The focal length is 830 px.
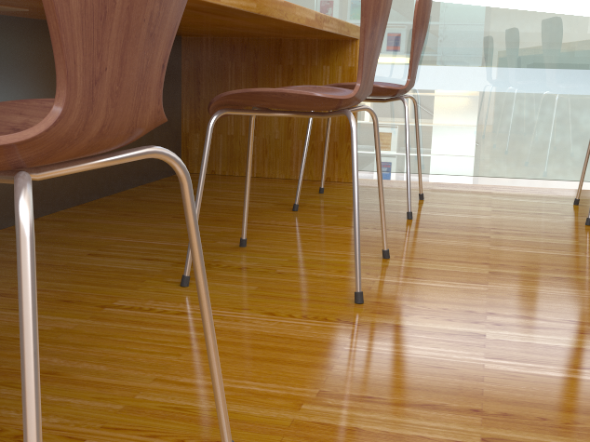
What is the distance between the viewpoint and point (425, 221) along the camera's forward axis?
249 cm

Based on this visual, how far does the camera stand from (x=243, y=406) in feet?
3.59

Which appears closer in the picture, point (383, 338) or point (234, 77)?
point (383, 338)

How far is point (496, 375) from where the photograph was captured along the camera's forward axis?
4.06ft

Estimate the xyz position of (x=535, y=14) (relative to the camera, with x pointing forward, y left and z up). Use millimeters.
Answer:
(3199, -921, 791)

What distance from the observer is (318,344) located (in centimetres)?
135

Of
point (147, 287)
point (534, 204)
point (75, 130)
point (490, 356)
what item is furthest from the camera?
point (534, 204)

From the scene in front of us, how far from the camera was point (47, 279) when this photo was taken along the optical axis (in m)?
1.70

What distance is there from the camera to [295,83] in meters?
3.28

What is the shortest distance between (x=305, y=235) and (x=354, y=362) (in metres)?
0.97

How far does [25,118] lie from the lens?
874 mm

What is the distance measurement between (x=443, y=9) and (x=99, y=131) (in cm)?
279

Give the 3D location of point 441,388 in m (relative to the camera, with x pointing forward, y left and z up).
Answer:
(1.18, -0.21, -0.24)

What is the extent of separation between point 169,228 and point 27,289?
1735 mm

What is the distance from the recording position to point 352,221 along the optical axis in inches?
97.3

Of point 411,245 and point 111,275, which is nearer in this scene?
point 111,275

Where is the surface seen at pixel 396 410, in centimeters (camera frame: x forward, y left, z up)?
(110, -14, -25)

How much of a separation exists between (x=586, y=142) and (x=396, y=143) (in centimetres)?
73

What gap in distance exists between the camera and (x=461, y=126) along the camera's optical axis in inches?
131

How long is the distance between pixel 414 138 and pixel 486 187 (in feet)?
1.14

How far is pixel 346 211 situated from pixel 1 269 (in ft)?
3.87

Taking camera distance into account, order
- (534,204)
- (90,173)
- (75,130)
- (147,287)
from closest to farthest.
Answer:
(75,130) < (147,287) < (90,173) < (534,204)

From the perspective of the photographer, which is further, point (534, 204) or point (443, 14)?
point (443, 14)
